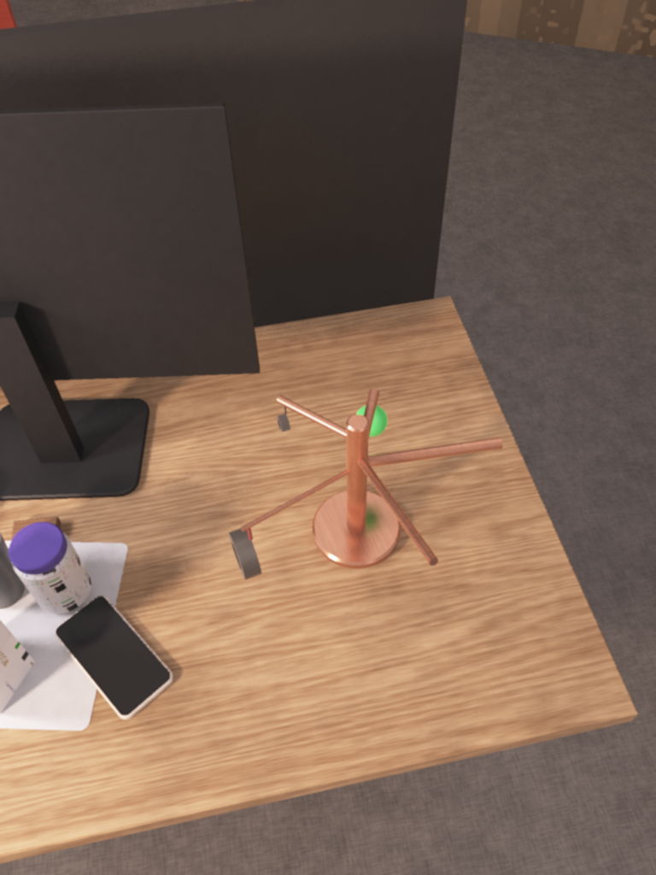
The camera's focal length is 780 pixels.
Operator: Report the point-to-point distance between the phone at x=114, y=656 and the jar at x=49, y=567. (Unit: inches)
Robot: about 5.1 in
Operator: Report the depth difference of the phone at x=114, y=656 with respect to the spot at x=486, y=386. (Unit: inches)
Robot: about -10.0 in
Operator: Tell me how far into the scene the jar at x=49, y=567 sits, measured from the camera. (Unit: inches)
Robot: about 34.0 in
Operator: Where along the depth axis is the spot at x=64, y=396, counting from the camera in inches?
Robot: about 45.5 in
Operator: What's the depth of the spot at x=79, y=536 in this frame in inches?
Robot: about 39.7 in
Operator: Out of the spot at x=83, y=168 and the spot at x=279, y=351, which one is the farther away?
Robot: the spot at x=279, y=351
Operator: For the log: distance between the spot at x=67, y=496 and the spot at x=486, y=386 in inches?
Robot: about 24.1 in
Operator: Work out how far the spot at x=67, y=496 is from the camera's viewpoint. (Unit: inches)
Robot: about 40.9 in
